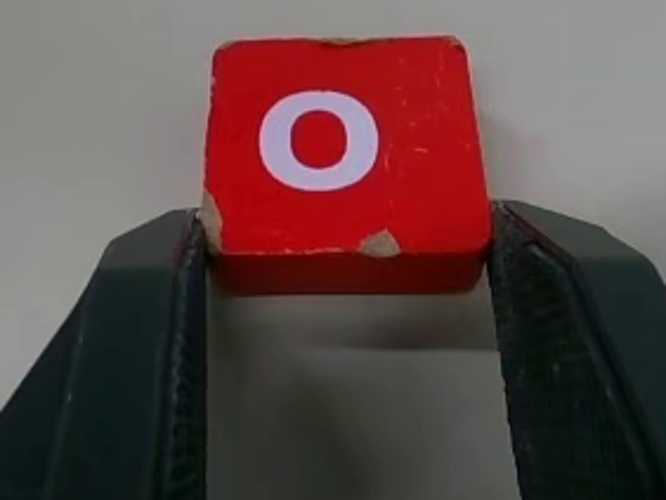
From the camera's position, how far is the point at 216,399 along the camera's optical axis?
101 millimetres

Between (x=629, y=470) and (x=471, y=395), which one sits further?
(x=471, y=395)

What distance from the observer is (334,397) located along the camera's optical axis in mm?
102

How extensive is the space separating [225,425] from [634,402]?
1.79 inches

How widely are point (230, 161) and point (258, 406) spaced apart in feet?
0.086

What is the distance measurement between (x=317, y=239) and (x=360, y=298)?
0.013m

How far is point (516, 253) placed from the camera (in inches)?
3.58

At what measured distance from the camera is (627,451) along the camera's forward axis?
6.7cm

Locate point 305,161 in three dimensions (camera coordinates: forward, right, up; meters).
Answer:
(0.098, -0.003, 0.009)

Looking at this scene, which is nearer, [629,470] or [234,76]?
[629,470]

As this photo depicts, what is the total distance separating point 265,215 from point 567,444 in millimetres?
36

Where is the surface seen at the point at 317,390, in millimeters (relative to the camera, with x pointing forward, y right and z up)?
(102, -2, -15)

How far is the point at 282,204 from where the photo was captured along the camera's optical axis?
9.6 centimetres

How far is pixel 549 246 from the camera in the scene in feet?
0.284

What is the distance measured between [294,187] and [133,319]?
0.091ft

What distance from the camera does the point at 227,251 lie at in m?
0.093

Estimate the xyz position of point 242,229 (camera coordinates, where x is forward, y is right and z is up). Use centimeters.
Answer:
(9.4, -0.9, 0.2)

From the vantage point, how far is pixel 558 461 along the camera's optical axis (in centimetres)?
8.0

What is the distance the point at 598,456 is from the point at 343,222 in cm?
3.4

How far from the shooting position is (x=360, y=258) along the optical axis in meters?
0.094
